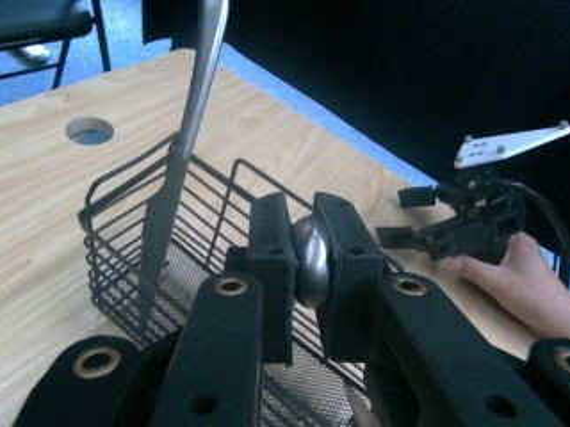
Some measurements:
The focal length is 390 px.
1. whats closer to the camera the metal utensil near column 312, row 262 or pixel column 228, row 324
Pixel column 228, row 324
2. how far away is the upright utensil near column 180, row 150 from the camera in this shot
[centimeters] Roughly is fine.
24 centimeters
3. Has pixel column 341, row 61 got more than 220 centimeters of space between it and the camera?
No
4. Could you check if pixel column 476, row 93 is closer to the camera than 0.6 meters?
No
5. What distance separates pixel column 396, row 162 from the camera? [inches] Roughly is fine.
54 inches
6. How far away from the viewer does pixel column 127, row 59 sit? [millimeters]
1593 millimeters
